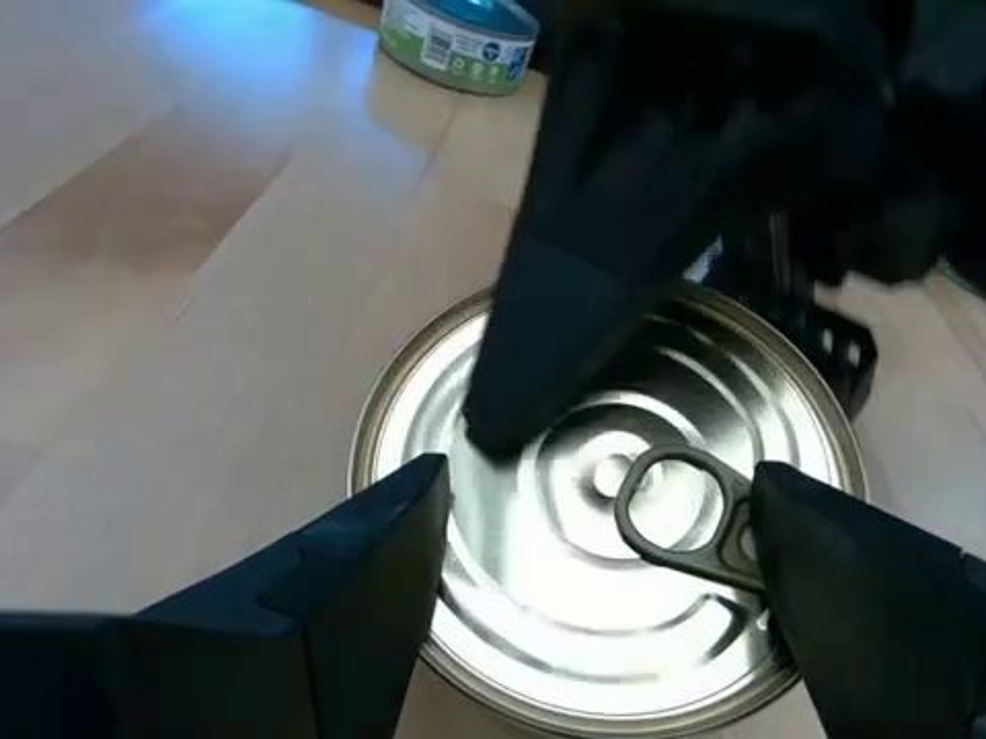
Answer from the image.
My fingers reach the can located at (607, 647) once I move 0.00 metres right, 0.02 metres down and 0.02 metres back.
